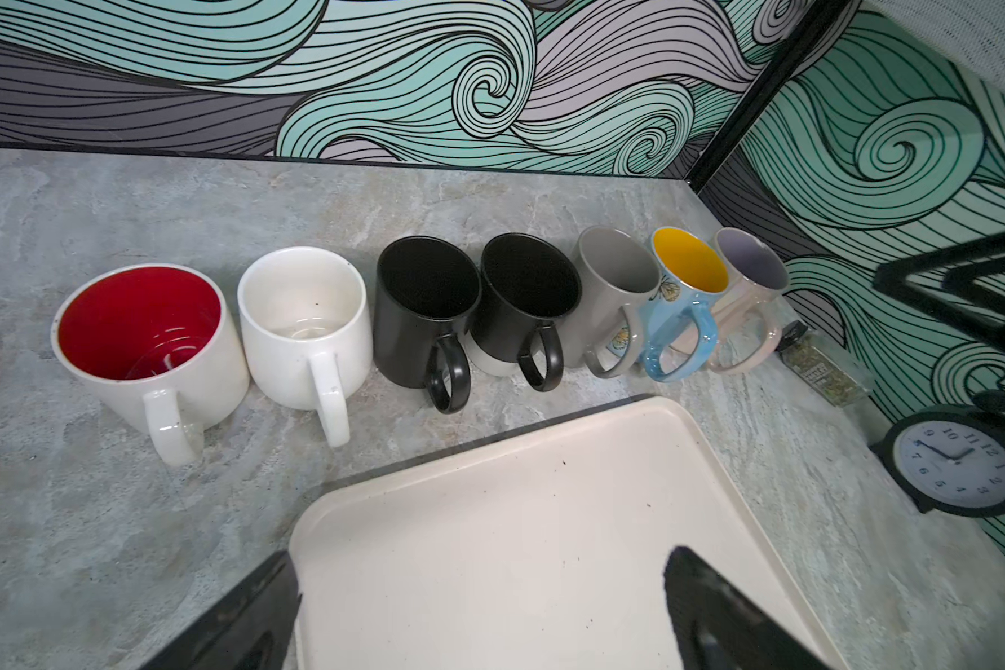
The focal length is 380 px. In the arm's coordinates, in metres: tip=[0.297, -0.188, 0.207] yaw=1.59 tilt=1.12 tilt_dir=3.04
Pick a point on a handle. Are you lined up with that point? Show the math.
Handle: at (177, 438)
Where the gripper would land, going straight down: (402, 619)
Gap right in the image ≈ -0.143 m
Gap up in the image ≈ 0.078 m
Image right, in the arm's axes = (cos(yaw), sin(yaw)) = (cos(1.59), sin(1.59)) = (-0.019, 1.000)
Image up, in the arm's axes = (-sin(yaw), cos(yaw)) = (-1.000, -0.019)
Move = gap right × image right + gap up × image up = -0.143 × (-0.019, 1.000) + 0.078 × (-1.000, -0.019) = (-0.075, -0.144) m
New position = tip + move = (0.297, -0.188) + (-0.075, -0.144) = (0.222, -0.332) m
Length of the move = √((-0.075)² + (-0.144)²) = 0.162 m
Lined up (within 0.02 m)? 0.162 ≥ 0.02, so no
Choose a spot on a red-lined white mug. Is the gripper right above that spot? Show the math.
Red-lined white mug: at (143, 330)
Where the gripper would land, going straight down: (402, 619)
Gap right in the image ≈ -0.200 m
Gap up in the image ≈ 0.155 m
Image right, in the arm's axes = (cos(yaw), sin(yaw)) = (cos(1.59), sin(1.59)) = (-0.019, 1.000)
Image up, in the arm's axes = (-sin(yaw), cos(yaw)) = (-1.000, -0.019)
Move = gap right × image right + gap up × image up = -0.200 × (-0.019, 1.000) + 0.155 × (-1.000, -0.019) = (-0.151, -0.203) m
New position = tip + move = (0.297, -0.188) + (-0.151, -0.203) = (0.146, -0.391) m
Length of the move = √((-0.151)² + (-0.203)²) = 0.253 m
Lined up (within 0.02 m)? 0.253 ≥ 0.02, so no
